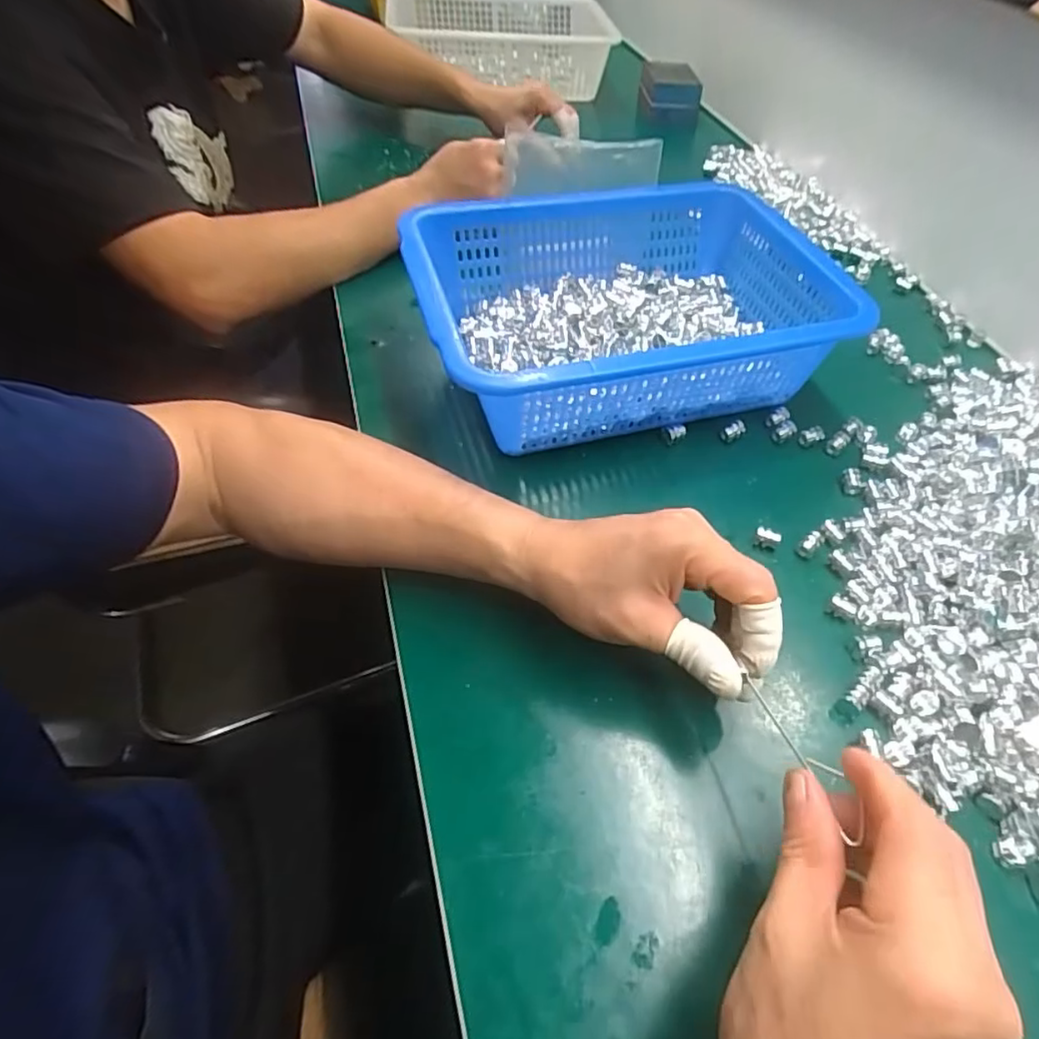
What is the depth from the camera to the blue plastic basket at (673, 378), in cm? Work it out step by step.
Edge pixels: (429, 339), (842, 270)
Physical span across the view ≈ 32.4 cm
Apparent span = √((842 − 429)² + (339 − 270)²) = 419 px
Focal length ≈ 630 px
Depth = focal length × physical span / apparent span = 630 × 32.4 / 419 = 48.7 cm
